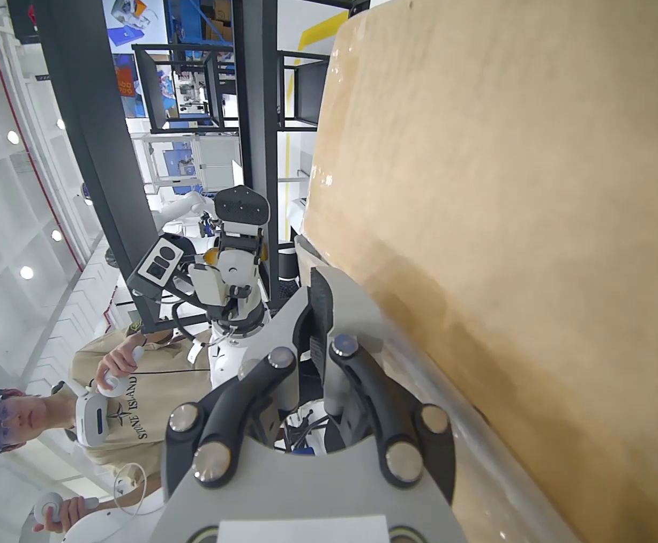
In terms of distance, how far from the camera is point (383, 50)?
96mm

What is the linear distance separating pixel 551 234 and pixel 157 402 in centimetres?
92.9

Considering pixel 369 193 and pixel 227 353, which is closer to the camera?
pixel 369 193

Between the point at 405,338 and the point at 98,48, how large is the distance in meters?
0.738

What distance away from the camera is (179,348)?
794 millimetres

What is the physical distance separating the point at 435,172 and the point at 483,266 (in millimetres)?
32

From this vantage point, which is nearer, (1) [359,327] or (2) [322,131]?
(1) [359,327]

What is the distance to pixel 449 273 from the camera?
0.263ft

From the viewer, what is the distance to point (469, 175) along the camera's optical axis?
0.071 meters

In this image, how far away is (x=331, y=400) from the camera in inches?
3.45

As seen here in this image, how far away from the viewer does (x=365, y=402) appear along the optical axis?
0.070 metres

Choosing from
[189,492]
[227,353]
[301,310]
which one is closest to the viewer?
[189,492]

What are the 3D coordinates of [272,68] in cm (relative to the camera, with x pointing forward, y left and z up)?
(43.9, 10.1, 35.5)

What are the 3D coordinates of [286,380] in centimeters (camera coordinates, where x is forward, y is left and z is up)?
(7.8, 1.3, -3.4)

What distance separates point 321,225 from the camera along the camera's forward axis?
0.147 meters

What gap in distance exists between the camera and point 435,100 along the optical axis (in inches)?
3.08

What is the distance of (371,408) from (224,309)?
0.203m

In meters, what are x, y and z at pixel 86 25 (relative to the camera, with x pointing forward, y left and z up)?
(0.385, 0.426, 0.437)

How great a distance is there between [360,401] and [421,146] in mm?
81

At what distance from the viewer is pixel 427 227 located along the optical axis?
0.084 meters

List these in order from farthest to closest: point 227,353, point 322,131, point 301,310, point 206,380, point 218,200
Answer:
1. point 206,380
2. point 227,353
3. point 218,200
4. point 322,131
5. point 301,310

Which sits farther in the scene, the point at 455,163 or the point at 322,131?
the point at 322,131

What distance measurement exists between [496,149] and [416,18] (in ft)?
0.191
